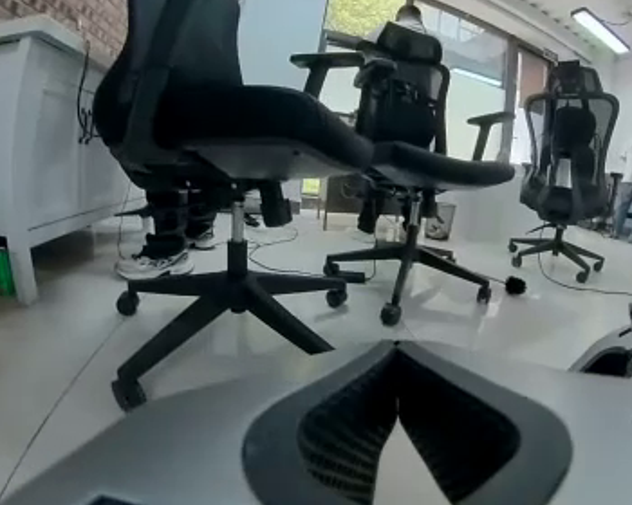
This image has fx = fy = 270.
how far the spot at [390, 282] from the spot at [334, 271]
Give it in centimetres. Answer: 23.9
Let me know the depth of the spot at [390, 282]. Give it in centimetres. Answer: 112.5
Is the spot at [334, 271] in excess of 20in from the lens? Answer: yes
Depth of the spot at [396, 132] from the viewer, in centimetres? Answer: 108.5
